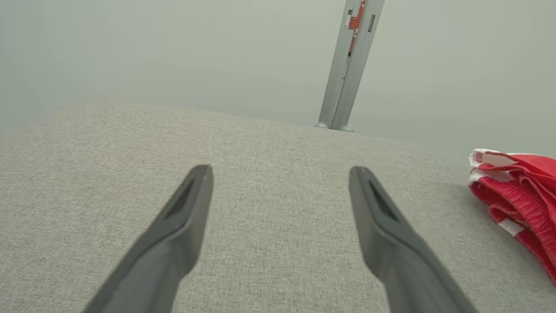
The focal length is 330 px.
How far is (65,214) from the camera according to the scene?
0.844 feet

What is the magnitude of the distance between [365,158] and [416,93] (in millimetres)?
461

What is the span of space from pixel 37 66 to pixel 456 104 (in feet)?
3.228

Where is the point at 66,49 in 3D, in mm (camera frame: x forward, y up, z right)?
(721, 240, -470)

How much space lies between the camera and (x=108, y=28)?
2.307 feet

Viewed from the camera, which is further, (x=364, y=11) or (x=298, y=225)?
(x=364, y=11)

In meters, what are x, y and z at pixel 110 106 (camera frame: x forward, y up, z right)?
(0.457, 0.071, -0.234)

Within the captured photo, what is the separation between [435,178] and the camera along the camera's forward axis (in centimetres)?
38.9

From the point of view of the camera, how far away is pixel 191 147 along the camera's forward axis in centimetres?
37.0

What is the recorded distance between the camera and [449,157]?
0.450 metres

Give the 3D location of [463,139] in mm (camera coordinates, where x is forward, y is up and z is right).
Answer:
(846, 44, 474)

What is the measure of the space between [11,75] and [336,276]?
2.885 feet

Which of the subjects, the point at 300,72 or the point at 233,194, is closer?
the point at 233,194

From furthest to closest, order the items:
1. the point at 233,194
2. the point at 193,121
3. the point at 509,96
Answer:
the point at 509,96
the point at 193,121
the point at 233,194

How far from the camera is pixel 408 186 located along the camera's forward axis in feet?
1.186

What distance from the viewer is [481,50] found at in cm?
73.4

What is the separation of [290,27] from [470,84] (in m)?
0.437

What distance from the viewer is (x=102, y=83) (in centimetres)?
76.4

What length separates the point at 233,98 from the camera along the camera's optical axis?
0.789 metres

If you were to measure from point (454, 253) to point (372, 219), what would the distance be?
0.806ft

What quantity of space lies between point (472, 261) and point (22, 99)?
95.2 cm

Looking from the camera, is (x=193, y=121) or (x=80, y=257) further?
(x=193, y=121)

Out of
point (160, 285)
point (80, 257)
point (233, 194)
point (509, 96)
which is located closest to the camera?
point (160, 285)
